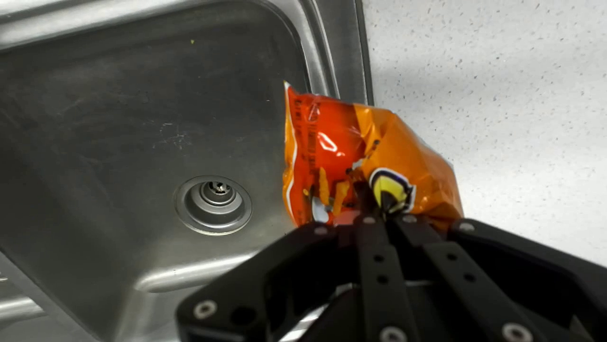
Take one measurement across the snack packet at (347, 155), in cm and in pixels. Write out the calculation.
Physical span ≈ 7.1 cm
Endpoints: (284, 154), (442, 158)
Apparent span = √((442 − 284)² + (158 − 154)²) = 158 px
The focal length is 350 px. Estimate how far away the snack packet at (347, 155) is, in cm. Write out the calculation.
Depth = focal length × physical span / apparent span = 350 × 7.1 / 158 = 15.7 cm
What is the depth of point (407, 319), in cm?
7.3
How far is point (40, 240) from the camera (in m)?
0.422
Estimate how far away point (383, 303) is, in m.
0.078
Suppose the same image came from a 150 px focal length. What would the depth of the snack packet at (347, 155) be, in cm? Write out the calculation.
Depth = focal length × physical span / apparent span = 150 × 7.1 / 158 = 6.7 cm
